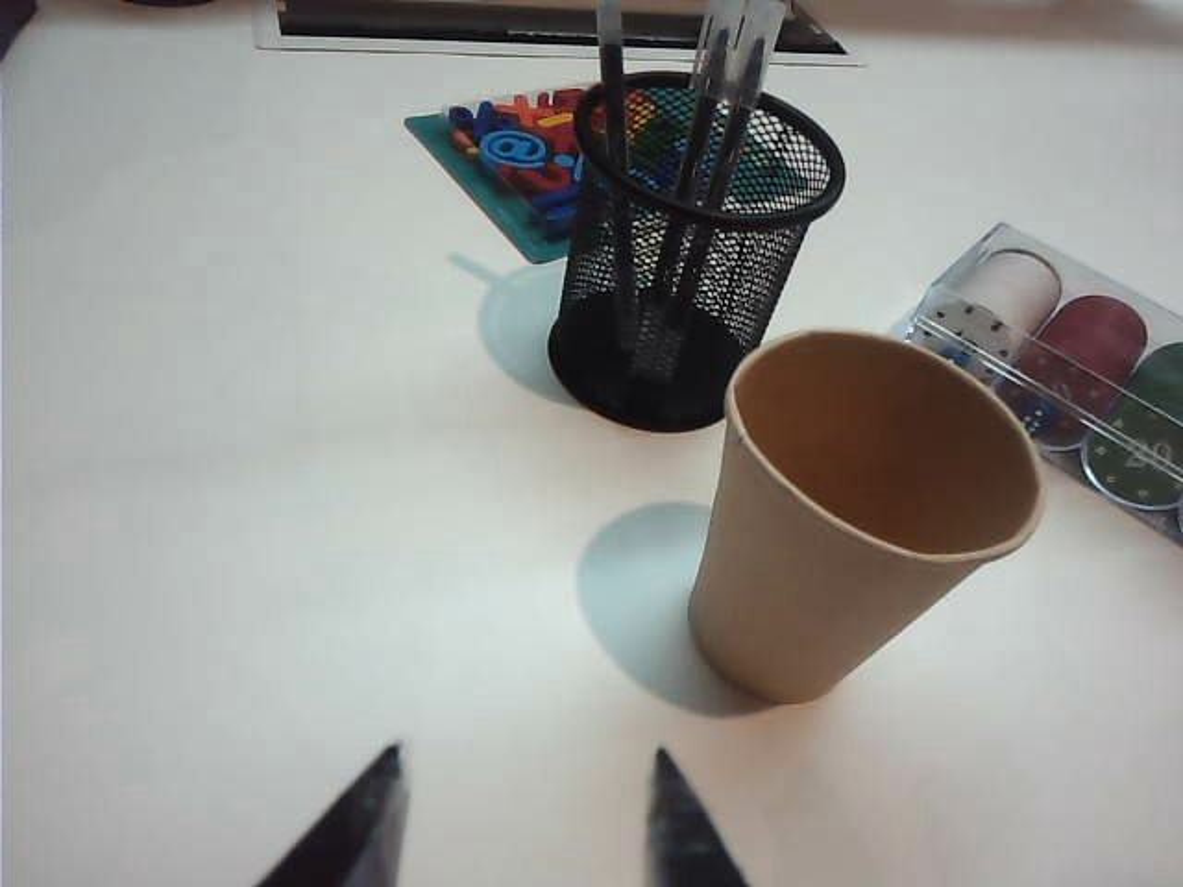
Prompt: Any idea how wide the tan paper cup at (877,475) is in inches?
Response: Roughly 3.9 inches

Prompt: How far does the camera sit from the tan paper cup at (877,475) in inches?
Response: Roughly 9.7 inches

